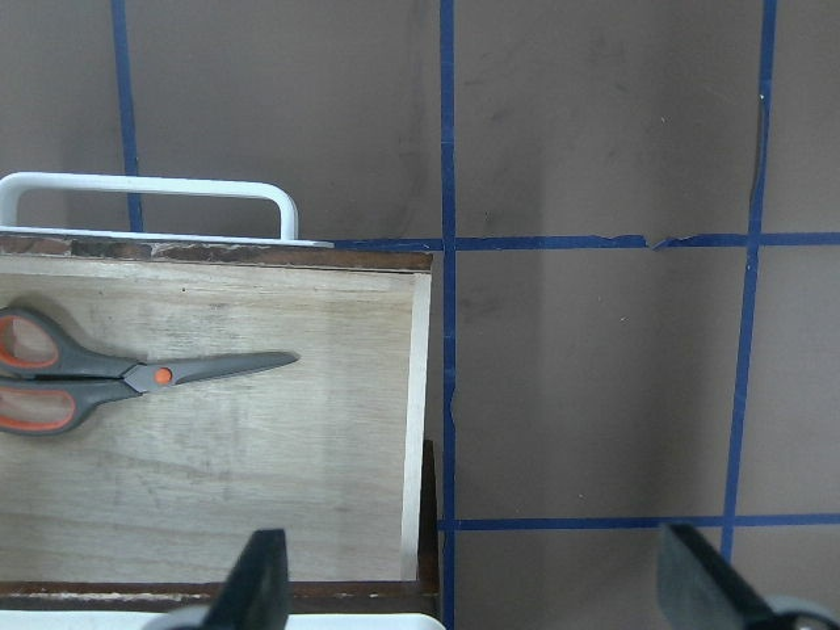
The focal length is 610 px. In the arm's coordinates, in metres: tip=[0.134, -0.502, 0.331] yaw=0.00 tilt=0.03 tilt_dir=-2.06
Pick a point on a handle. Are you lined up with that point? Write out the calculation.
Handle: pixel (36, 407)
Where the gripper would land: (445, 336)
Offset right in the image ≈ -0.238 m
Offset up in the image ≈ -0.013 m
Image right, in the arm's axes = (cos(yaw), sin(yaw)) = (cos(0.00), sin(0.00)) = (1.000, 0.000)
Image up, in the arm's axes = (-sin(yaw), cos(yaw)) = (0.000, 1.000)
Move = offset right × image right + offset up × image up = -0.238 × (1.000, 0.000) + (-0.013) × (0.000, 1.000) = (-0.238, -0.013) m
New position = tip + move = (0.134, -0.502) + (-0.238, -0.013) = (-0.104, -0.515) m
Distance to move = √((-0.238)² + (-0.013)²) = 0.238 m
Lined up (within 0.02 m)? 0.238 ≥ 0.02, so no
